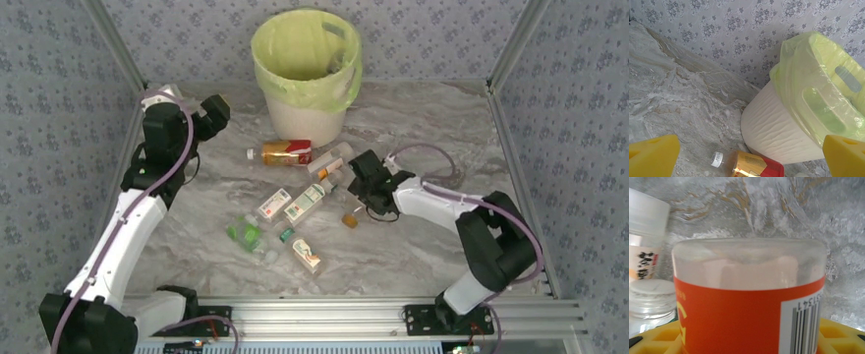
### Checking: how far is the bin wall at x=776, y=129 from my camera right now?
325 mm

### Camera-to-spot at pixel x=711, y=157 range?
353 mm

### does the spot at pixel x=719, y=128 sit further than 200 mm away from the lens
yep

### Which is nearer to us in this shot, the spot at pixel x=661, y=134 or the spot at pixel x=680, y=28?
the spot at pixel x=661, y=134

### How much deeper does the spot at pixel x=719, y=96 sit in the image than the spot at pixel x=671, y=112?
103 mm

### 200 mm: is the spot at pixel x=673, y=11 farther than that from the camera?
yep

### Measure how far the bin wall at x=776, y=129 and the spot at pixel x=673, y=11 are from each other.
451 mm

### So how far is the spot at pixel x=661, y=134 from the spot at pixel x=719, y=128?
141 mm

